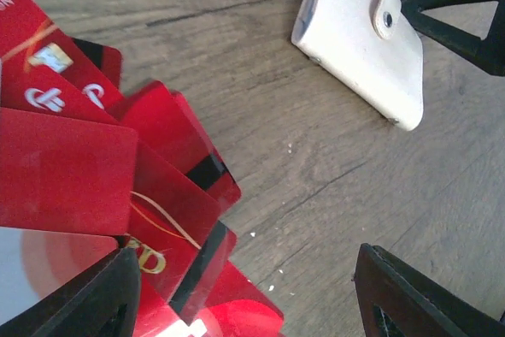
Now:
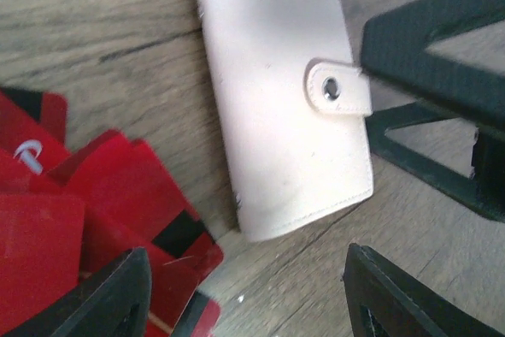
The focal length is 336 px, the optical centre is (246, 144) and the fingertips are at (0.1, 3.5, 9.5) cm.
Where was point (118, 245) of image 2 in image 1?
[160, 173]
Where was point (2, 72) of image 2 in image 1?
[74, 27]
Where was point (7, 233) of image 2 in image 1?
[81, 150]
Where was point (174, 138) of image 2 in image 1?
[203, 96]
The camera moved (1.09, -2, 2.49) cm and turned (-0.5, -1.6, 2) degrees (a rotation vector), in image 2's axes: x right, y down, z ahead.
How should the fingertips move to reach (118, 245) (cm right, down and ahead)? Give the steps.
Match in image 1: (160, 173)
Lens distortion: small
Corrected for the turn = (160, 173) rotated by (0.5, 1.6, -2) degrees = (171, 173)
Shift in y = 173 − 245 = -72 px
Pixels from centre = 173 − 144 = 29 px
Depth = (focal length × move down − pixels from centre × move ahead) / shift = (336 × (-2) − 29 × 2.49) / (-72) = (-672 − 72.21) / (-72) = -744.21 / (-72) = 10.3 cm
Right of the camera = (x − centre x) × depth / focal length = (118 − 246) × 10.3 / 336 = -3.9 cm
Down from the camera = (y − centre y) × depth / focal length = (245 − 144) × 10.3 / 336 = 3.1 cm
Offset = (right, down, depth) − fingertips = (-3.9, 3.1, 10.3) − (0.1, 3.5, 9.5) = (-4.0, -0.4, 0.8) cm
Between the fingers? maybe
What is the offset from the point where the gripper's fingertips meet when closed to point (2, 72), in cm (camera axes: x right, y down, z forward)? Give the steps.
Match in image 1: (74, 27)
Lens distortion: small
Corrected for the turn = (74, 27) rotated by (0.5, 1.6, -2) degrees = (81, 31)
Shift in x = 81 − 2 = 79 px
Pixels from centre = 81 − 246 = -165 px
Depth = (focal length × move right − pixels from centre × move ahead) / shift = (336 × 1.09 − (-165) × 2.49) / 79 = (366.24 − (-410.85)) / 79 = 777.09 / 79 = 9.8 cm
Right of the camera ≈ -7.3 cm
Down from the camera ≈ -2.2 cm
Offset = (right, down, depth) − fingertips = (-7.3, -2.2, 9.8) − (0.1, 3.5, 9.5) = (-7.4, -5.7, 0.3) cm
Between the fingers? no
